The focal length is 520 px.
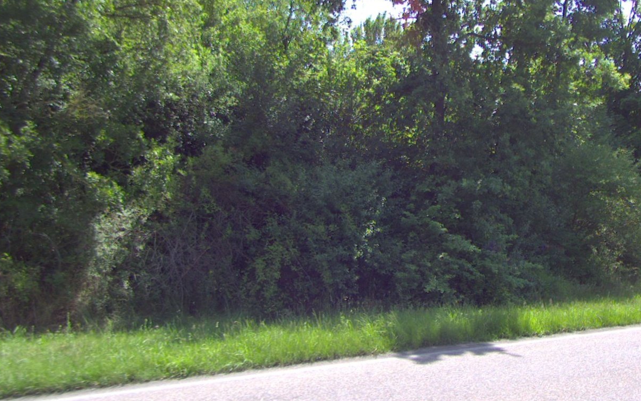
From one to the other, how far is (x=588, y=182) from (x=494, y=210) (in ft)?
18.6

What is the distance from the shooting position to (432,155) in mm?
14244

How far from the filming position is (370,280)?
11621mm

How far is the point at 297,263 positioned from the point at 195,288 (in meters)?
2.23

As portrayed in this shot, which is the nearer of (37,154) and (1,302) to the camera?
(1,302)

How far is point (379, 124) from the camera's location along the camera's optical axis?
1538 cm

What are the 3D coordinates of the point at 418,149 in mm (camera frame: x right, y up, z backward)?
(2599, 1282, -13823)

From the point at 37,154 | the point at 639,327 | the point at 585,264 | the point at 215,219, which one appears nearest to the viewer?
the point at 639,327

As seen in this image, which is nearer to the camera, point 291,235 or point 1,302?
point 1,302

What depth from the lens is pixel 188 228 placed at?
35.7 feet

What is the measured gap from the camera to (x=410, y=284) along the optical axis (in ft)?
36.6

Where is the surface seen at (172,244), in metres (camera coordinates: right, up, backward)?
(-3.25, -0.94, -11.53)

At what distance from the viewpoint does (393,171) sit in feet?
45.3

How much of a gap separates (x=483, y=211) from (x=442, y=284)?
2.66m

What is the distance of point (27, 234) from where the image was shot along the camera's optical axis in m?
9.72

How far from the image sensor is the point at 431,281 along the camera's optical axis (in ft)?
36.0

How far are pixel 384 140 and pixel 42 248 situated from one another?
879cm

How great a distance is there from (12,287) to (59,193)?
10.1ft

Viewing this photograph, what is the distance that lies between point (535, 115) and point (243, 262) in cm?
823

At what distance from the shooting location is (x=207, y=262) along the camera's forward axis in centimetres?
1040

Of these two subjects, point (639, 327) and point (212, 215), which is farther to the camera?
point (212, 215)

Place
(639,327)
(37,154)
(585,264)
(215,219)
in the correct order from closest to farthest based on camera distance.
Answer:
(639,327), (37,154), (215,219), (585,264)

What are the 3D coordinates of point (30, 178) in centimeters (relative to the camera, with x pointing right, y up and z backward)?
(-555, 40, -1023)
